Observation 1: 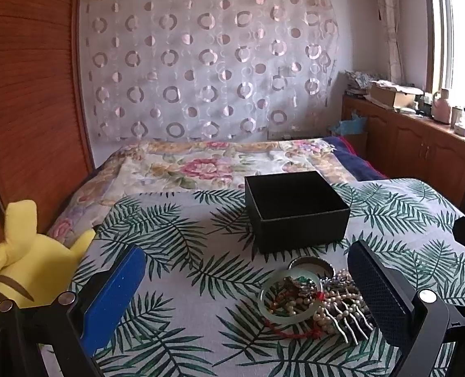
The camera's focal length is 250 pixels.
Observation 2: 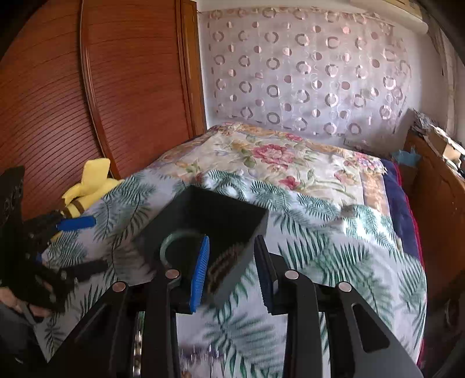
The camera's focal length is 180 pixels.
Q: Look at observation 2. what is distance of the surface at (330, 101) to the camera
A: 4.7 ft
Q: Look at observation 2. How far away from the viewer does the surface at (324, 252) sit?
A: 0.7 ft
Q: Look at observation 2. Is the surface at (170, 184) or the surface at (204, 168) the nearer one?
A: the surface at (170, 184)
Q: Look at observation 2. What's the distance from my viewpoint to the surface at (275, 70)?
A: 5.0 ft
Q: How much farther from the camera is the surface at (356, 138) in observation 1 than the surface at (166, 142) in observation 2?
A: 2.4 ft
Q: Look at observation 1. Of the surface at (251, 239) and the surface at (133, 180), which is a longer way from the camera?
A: the surface at (133, 180)
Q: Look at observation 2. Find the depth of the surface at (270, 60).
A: 4.8 ft
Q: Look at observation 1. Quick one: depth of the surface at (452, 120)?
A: 3.8 ft
